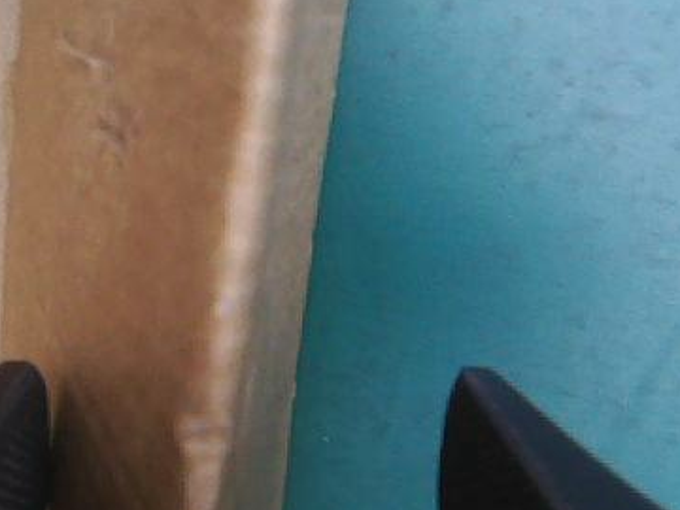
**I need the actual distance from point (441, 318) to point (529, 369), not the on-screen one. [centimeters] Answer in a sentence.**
Between point (441, 318) and point (529, 369), the distance is 1.9 centimeters.

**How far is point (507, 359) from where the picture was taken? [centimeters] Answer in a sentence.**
Measured from the camera, point (507, 359) is 19.1 centimeters away.

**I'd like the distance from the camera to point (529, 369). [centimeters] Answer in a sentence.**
The range from the camera to point (529, 369) is 19.1 centimeters.

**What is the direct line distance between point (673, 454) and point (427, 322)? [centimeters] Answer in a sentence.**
The real-world distance between point (673, 454) and point (427, 322) is approximately 5.2 centimeters.

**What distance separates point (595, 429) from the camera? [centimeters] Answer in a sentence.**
In this image, the depth of point (595, 429) is roughly 19.2 centimeters.

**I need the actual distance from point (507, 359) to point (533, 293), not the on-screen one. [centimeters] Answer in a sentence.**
The distance separating point (507, 359) and point (533, 293) is roughly 1.4 centimeters.

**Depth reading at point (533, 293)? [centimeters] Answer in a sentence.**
Seen from the camera, point (533, 293) lies at a depth of 18.8 centimeters.

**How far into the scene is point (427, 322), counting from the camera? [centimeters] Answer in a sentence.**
The camera is separated from point (427, 322) by 19.1 centimeters.

